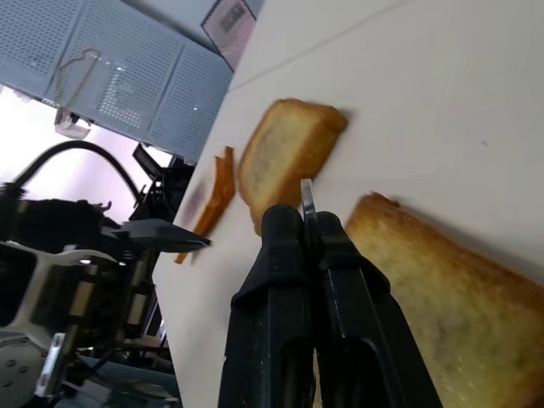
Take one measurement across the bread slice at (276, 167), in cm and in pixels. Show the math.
Actual span ≈ 10.9 cm
Edges: (251, 211), (315, 104)
Apparent span = √((315 − 251)² + (211 − 104)²) = 125 px
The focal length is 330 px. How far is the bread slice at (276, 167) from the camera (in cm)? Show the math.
Depth = focal length × actual span ÷ apparent span = 330 × 10.9 ÷ 125 = 28.8 cm
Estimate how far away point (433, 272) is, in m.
0.136
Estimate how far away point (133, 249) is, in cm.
22.2
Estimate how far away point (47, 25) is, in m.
1.133
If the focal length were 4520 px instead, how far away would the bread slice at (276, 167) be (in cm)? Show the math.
Depth = focal length × actual span ÷ apparent span = 4520 × 10.9 ÷ 125 = 394.1 cm
